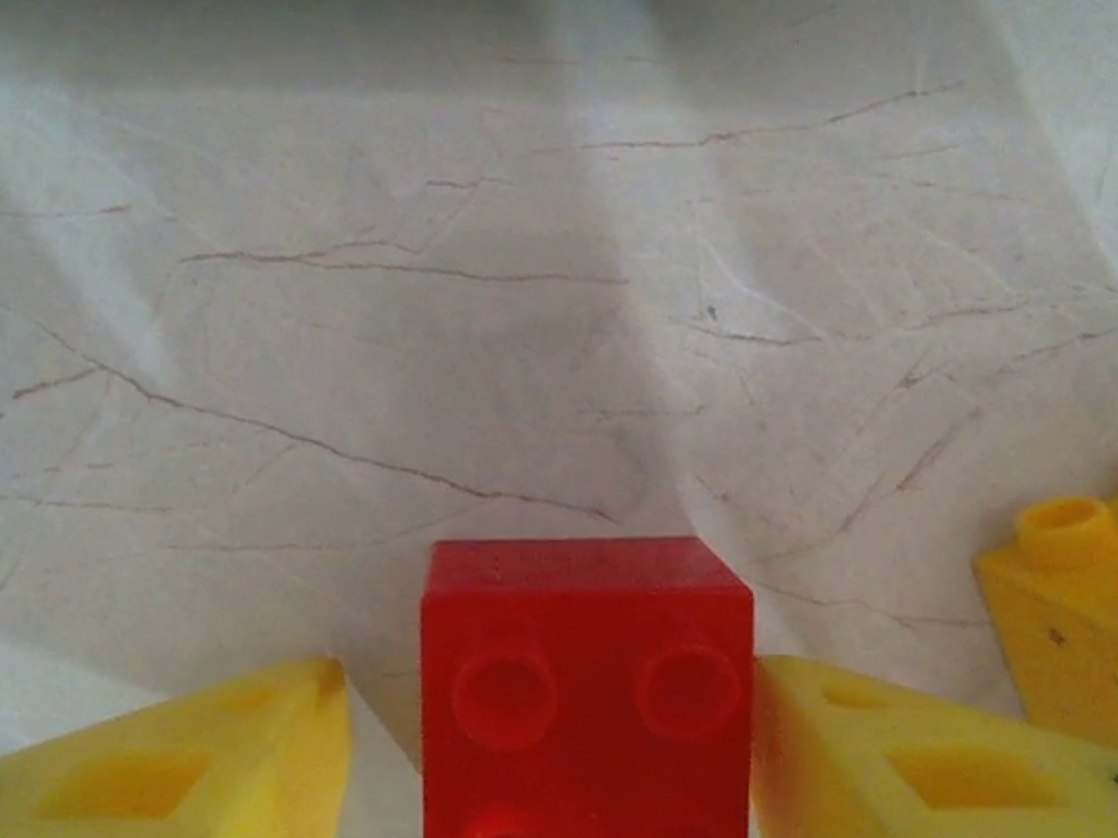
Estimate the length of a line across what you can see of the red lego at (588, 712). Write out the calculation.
True span ~ 3.0 cm
Edges: (424, 712), (749, 712)
Span in the image = 749 - 424 = 325 px
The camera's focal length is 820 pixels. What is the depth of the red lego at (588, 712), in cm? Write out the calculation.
Distance from the camera = focal length * true span / span in the image = 820 * 3.0 / 325 = 7.6 cm
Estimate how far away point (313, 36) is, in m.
0.089
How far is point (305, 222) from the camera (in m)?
0.090
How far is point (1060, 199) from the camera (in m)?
0.095
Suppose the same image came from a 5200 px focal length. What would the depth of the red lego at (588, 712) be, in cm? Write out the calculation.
Distance from the camera = focal length * true span / span in the image = 5200 * 3.0 / 325 = 48.0 cm
